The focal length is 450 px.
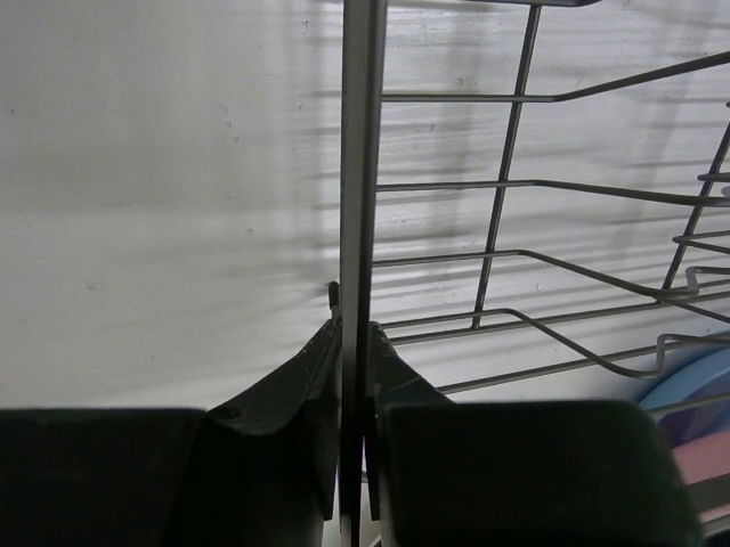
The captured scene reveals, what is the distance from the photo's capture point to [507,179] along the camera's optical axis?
20.0 cm

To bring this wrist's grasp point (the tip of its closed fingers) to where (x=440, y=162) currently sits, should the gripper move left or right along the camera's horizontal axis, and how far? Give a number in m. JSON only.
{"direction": "right", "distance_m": 0.036}

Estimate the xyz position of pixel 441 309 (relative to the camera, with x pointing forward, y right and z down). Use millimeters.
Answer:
(230, 38, 15)

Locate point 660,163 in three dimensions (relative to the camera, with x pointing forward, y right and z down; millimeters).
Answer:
(222, 147, -58)

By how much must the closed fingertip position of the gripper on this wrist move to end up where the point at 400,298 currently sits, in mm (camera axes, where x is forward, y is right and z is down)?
(69, 22, -7)

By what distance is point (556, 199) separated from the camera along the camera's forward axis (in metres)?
0.215

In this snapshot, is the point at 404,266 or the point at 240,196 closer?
the point at 240,196

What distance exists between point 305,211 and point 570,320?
0.557 ft

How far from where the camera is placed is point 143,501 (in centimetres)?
3.1

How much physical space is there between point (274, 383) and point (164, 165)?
0.349 feet

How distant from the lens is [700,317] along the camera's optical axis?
0.298 meters

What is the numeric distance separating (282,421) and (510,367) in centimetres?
22.7

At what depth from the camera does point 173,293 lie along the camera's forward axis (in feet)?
0.605

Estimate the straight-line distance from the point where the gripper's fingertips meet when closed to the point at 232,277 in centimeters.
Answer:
6.7

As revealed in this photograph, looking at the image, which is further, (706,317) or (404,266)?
(706,317)

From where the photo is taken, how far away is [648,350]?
0.299m

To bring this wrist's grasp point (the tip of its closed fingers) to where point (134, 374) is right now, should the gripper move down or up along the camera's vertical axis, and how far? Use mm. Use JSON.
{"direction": "down", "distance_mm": 26}

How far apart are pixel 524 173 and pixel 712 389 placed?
0.250m

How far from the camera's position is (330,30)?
0.150 metres

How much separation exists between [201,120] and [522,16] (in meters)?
0.125

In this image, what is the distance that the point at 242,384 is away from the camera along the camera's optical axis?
8.61 inches

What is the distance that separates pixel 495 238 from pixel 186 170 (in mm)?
141

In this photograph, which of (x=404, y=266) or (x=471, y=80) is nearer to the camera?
(x=471, y=80)

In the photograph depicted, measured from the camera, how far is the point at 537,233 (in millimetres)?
222

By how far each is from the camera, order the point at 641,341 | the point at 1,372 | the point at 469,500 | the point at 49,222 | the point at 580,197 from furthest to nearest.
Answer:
the point at 641,341, the point at 580,197, the point at 1,372, the point at 49,222, the point at 469,500

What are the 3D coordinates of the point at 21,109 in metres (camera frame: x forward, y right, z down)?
(0.138, -0.109, -0.053)

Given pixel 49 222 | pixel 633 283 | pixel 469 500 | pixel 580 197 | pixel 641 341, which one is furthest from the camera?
pixel 641 341
